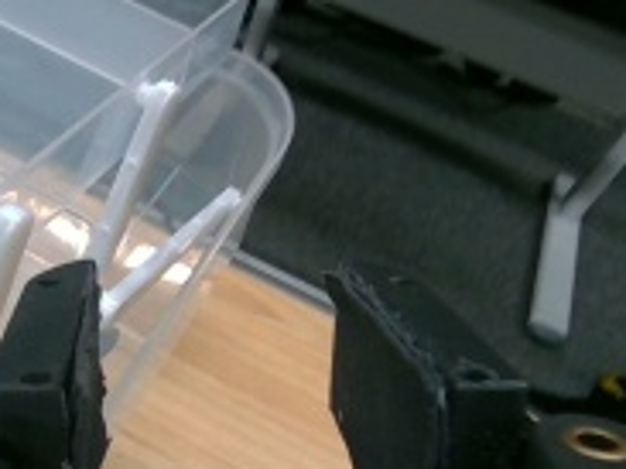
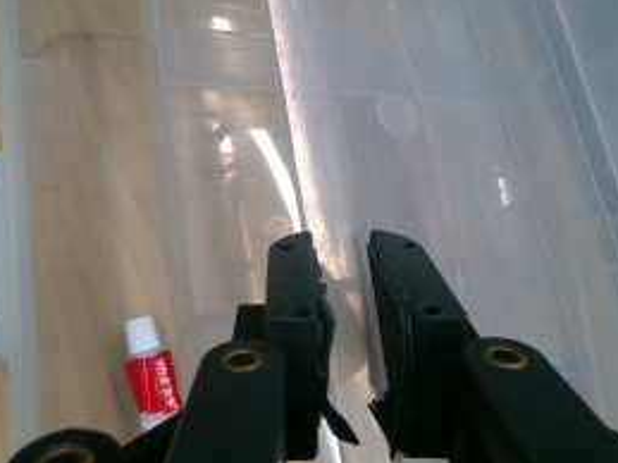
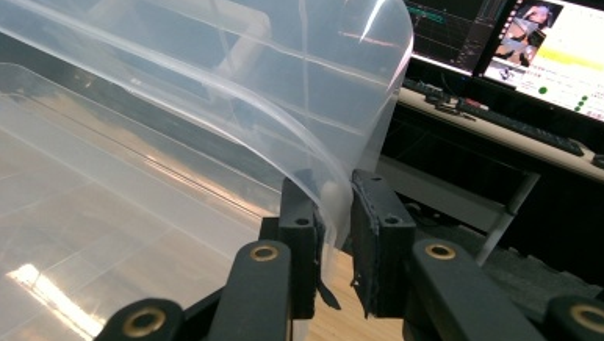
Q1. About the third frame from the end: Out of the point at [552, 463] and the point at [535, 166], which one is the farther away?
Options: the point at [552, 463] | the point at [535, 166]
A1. the point at [535, 166]

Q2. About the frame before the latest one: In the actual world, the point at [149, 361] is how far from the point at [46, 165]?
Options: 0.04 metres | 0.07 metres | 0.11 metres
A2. 0.11 metres

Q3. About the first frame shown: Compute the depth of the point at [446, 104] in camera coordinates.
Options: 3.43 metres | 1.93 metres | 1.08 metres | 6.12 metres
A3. 1.93 metres

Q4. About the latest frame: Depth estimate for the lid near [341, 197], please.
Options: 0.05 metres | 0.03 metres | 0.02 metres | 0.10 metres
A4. 0.10 metres

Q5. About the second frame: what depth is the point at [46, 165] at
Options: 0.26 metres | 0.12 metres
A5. 0.26 metres

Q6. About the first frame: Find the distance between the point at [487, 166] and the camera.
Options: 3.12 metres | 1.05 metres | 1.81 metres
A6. 1.81 metres

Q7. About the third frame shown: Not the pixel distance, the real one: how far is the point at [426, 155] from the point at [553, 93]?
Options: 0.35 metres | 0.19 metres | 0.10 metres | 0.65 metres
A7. 0.65 metres

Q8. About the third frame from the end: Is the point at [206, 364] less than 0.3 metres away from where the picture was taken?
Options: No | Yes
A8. No

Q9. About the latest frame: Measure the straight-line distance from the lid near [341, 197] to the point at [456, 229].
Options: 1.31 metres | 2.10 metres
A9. 2.10 metres

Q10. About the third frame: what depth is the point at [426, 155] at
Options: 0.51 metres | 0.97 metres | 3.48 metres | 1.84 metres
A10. 1.84 metres

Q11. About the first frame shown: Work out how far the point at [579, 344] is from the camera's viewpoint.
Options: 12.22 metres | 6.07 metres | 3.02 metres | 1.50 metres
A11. 1.50 metres

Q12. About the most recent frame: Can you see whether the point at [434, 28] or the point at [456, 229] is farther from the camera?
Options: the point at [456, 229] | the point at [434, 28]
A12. the point at [456, 229]

